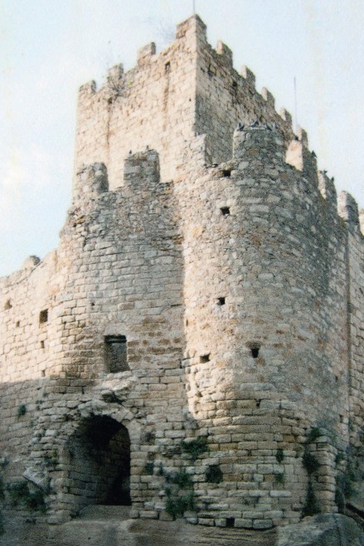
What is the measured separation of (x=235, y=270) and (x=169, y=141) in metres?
5.76

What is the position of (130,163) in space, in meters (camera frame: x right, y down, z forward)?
(-1.04, -2.21, 16.45)

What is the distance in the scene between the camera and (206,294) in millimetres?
14644

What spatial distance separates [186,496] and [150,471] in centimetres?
84

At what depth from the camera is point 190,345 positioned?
47.9 feet

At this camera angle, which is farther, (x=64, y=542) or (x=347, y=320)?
(x=347, y=320)

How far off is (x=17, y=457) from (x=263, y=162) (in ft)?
24.2

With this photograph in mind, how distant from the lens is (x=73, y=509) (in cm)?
1456

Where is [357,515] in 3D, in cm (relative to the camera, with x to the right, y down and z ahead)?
(314, 433, 1440)

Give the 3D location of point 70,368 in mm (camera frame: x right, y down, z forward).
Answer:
(-2099, 1809, 15232)

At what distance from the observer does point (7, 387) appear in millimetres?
16671

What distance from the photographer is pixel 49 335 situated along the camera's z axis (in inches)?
628

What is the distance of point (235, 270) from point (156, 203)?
2.46 meters

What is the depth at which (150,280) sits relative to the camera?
15.4 meters

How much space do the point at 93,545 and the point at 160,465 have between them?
1754 millimetres

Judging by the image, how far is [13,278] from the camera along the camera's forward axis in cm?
1776

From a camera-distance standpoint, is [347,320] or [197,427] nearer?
[197,427]

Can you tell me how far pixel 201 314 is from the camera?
47.9 ft

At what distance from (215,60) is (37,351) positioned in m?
8.70

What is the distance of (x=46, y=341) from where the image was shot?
52.8 feet
